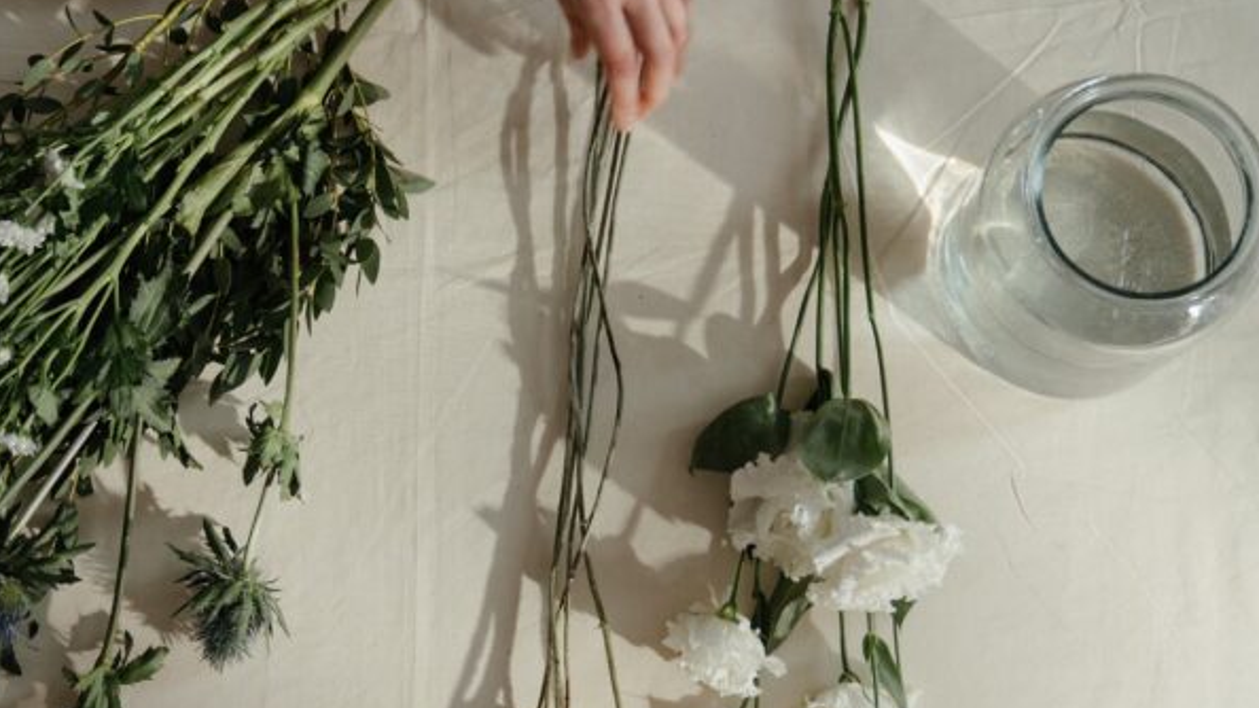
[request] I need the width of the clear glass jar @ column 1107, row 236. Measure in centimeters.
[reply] 14 centimeters.
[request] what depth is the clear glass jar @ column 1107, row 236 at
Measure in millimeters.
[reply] 858 millimeters.
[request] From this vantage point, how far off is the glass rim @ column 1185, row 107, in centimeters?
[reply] 83 centimeters.
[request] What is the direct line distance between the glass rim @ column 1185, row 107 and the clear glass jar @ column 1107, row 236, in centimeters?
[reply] 7 centimeters.
